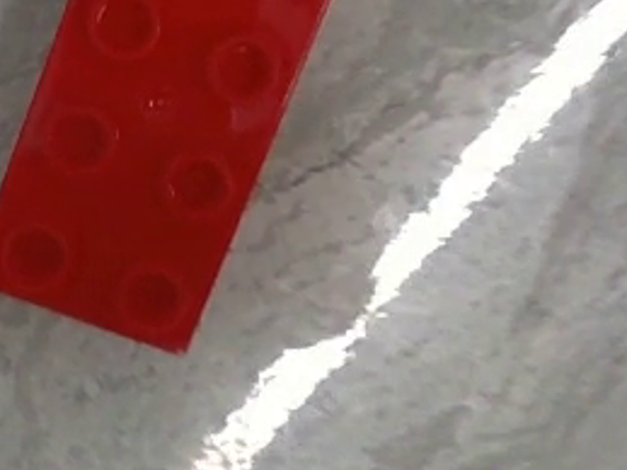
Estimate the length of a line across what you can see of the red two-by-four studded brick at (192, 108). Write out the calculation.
True size ≈ 3.1 cm
Endpoints: (51, 50), (270, 140)
Apparent size = √((270 - 51)² + (140 - 50)²) = 237 px
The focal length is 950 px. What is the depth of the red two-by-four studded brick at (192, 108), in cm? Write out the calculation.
Depth = focal length · true size / apparent size = 950 · 3.1 / 237 = 12.4 cm
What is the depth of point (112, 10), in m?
0.121
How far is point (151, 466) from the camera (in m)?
0.154
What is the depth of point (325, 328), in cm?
15.1
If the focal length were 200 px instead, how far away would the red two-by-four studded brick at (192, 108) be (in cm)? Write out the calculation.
Depth = focal length · true size / apparent size = 200 · 3.1 / 237 = 2.6 cm
